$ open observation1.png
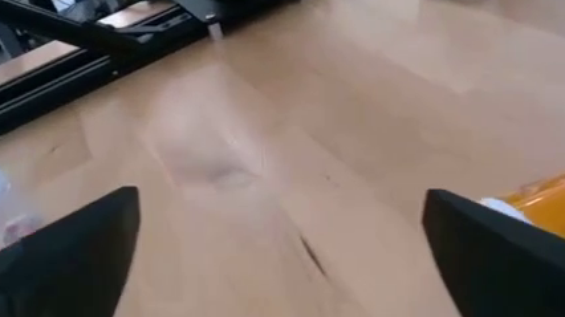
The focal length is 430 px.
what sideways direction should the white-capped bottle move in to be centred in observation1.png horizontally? right
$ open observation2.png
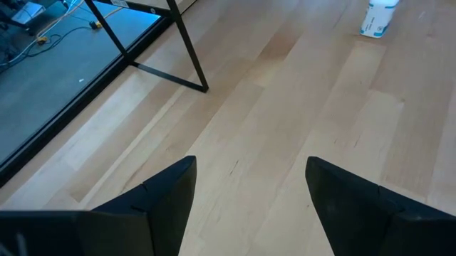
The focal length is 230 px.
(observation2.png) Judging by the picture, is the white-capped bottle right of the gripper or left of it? right
